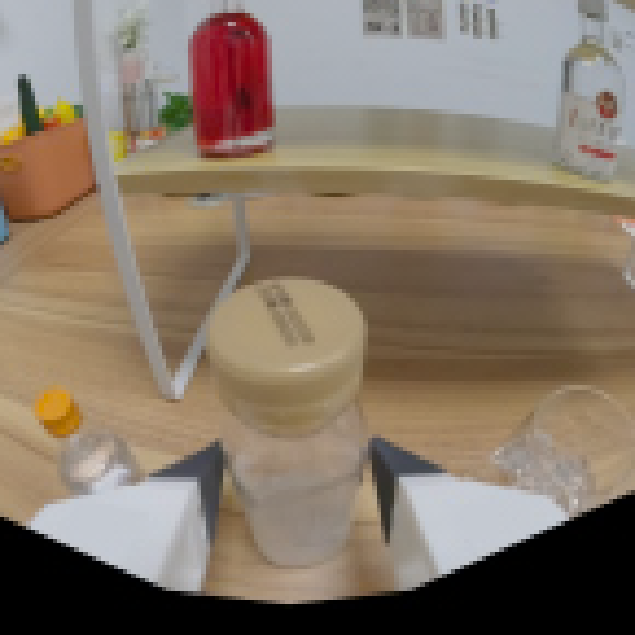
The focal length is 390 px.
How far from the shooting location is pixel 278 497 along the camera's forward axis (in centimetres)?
10.5

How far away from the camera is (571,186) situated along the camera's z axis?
13.3 cm

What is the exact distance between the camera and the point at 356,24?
144.4 centimetres

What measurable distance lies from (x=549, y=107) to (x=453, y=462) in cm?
214.9

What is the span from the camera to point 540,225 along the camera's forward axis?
476mm

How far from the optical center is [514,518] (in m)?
0.074

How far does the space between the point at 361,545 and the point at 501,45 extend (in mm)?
2120

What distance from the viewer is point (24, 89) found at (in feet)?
1.216

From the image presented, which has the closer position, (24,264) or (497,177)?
(497,177)

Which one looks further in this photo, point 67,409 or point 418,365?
point 418,365

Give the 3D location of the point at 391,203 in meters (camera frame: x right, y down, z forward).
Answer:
(0.110, -0.162, 0.531)

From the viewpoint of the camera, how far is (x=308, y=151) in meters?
0.166

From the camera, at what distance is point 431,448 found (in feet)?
0.724

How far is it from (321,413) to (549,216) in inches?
22.68

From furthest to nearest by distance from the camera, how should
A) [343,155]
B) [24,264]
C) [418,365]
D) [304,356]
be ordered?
[24,264], [418,365], [343,155], [304,356]

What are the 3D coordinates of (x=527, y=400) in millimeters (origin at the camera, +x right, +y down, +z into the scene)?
(151, 65, 242)

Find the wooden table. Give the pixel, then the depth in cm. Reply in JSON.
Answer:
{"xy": [457, 326], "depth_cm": 31.2}

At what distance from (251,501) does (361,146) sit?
16.1cm
